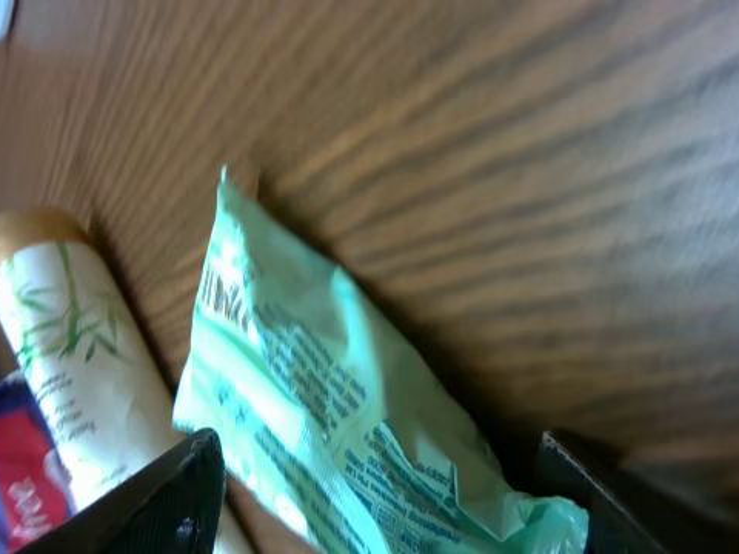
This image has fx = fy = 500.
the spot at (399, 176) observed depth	0.115 metres
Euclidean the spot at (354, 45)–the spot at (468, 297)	0.066 metres
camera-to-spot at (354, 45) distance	0.118 metres
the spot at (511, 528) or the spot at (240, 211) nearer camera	the spot at (511, 528)
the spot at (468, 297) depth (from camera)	0.106 metres
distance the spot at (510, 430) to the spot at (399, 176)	0.061 metres
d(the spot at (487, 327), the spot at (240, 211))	0.066 metres
